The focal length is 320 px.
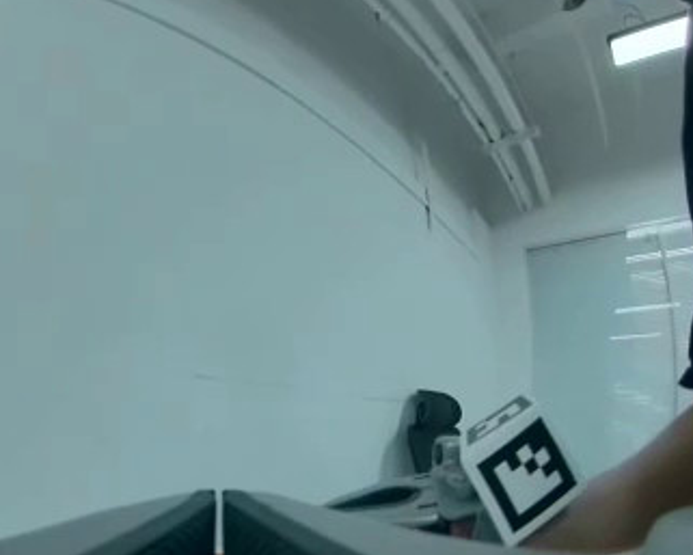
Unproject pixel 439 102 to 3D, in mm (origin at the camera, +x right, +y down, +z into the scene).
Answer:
(894, -1555, 2972)

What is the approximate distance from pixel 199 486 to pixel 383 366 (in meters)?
0.89

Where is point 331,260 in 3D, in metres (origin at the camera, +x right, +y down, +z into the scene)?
(-0.053, -0.064, 1.222)

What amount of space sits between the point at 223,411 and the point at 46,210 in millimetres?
653

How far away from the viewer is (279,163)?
1.12 meters

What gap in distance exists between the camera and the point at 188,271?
753 mm

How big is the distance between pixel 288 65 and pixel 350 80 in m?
0.51

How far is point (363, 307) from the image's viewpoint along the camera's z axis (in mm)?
1325

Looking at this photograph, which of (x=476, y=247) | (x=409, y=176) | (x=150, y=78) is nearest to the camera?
(x=150, y=78)

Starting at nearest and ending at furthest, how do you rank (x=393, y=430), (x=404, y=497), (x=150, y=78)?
(x=404, y=497), (x=150, y=78), (x=393, y=430)

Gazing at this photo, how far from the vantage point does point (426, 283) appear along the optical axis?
1838 mm

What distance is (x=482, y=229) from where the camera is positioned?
304.1 cm

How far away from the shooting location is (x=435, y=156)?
96.68 inches

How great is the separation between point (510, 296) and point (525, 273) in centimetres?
25.1

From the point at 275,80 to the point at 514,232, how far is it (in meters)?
2.68

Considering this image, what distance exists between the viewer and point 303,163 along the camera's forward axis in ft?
4.01

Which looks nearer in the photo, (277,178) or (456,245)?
(277,178)

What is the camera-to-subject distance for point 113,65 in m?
0.69

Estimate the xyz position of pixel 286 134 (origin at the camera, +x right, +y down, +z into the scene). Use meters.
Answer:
(-0.197, -0.533, 1.186)

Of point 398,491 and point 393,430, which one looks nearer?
point 398,491

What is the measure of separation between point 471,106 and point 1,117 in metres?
2.33

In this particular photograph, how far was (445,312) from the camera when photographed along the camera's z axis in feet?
6.53
